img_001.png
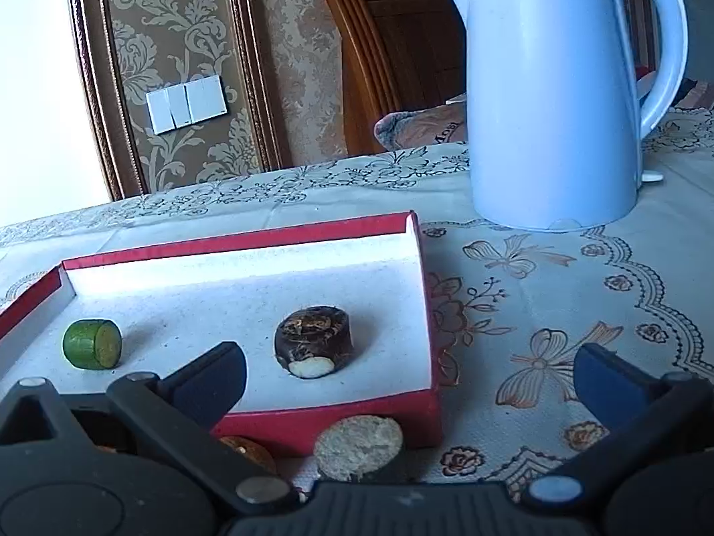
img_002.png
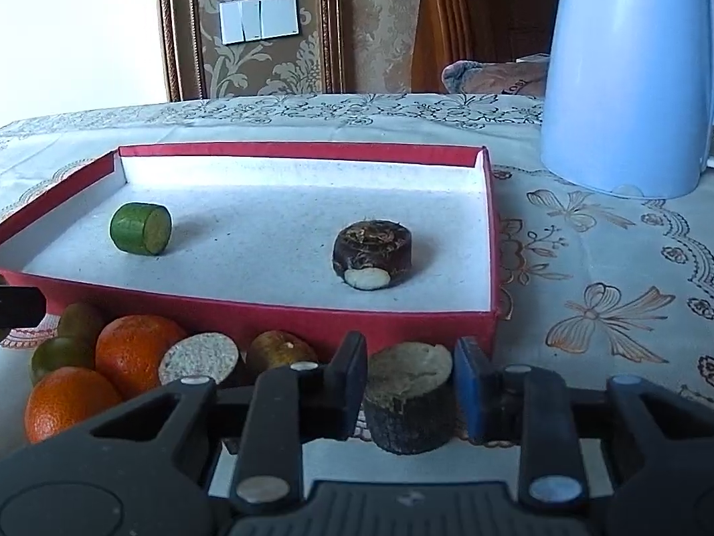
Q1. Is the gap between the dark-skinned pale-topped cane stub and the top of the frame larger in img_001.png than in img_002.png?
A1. yes

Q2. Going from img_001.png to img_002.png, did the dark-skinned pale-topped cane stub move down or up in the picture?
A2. up

